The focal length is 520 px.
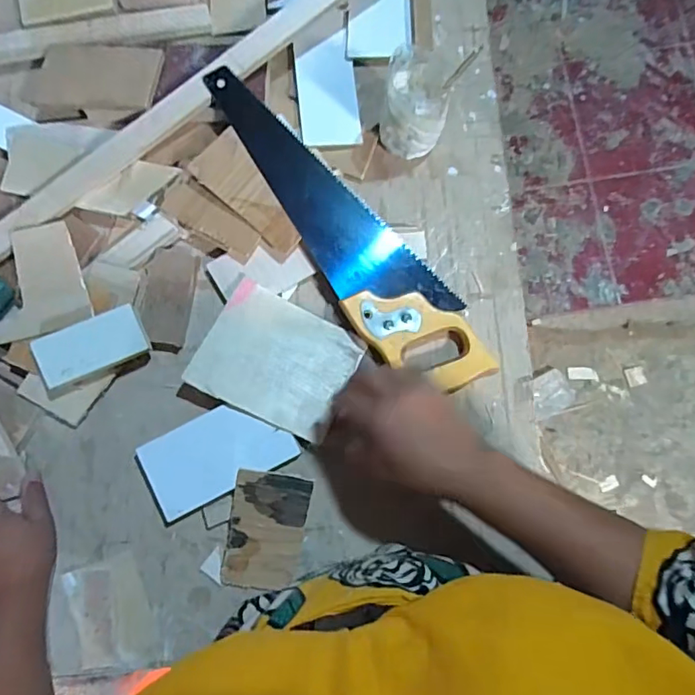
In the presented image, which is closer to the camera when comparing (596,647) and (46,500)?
(596,647)

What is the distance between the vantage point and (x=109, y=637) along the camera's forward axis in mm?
485

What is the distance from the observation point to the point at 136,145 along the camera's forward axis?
0.532m

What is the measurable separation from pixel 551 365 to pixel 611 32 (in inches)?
30.86

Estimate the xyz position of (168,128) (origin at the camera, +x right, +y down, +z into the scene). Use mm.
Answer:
(-186, -228, 536)

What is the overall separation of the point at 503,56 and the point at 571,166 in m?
0.307

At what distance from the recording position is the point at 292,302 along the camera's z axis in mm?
539

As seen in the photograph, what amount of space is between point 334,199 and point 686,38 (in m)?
1.156

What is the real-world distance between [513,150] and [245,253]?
0.881m

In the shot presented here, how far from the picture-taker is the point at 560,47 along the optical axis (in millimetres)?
1194

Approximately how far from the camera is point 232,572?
49.9 cm

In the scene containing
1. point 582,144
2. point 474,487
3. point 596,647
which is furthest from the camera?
point 582,144

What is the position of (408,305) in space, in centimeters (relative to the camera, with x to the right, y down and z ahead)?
(6.1, -4.2, 51.6)

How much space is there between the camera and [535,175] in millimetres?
1169

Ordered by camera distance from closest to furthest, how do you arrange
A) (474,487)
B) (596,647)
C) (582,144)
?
1. (596,647)
2. (474,487)
3. (582,144)

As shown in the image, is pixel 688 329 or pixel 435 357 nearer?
pixel 435 357

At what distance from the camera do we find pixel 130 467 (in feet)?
1.710

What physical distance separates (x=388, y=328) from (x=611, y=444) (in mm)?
912

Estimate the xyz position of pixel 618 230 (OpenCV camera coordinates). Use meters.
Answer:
(0.598, -0.259, 1.138)

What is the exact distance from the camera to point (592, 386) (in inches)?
47.40

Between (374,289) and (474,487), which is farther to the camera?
(374,289)

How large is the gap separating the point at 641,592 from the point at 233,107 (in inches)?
21.46

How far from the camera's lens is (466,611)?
10.42 inches
